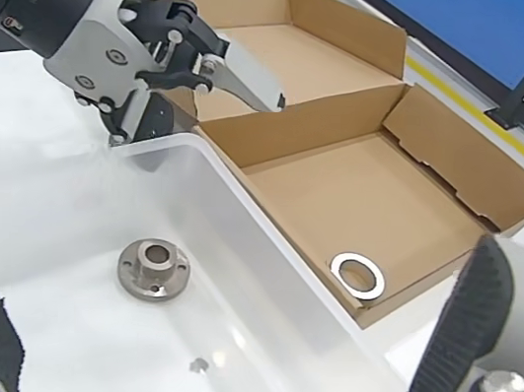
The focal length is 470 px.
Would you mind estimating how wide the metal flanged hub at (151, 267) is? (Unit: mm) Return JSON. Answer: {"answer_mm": 52}
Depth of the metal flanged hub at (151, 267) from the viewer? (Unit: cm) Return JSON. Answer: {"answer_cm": 34.8}
